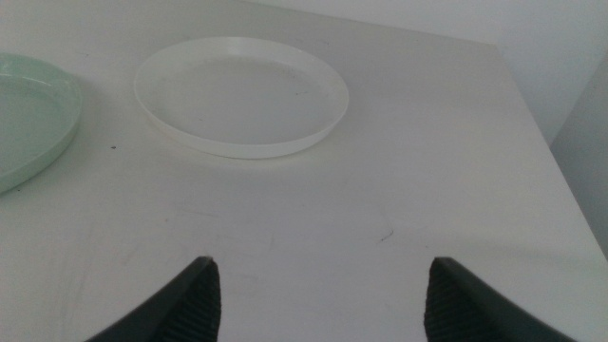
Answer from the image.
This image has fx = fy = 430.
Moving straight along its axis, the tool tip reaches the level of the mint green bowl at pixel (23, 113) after 0.237 metres.
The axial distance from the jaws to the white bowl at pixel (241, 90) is 0.313 metres.
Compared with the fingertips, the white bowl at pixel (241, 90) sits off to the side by 0.068 metres to the left.
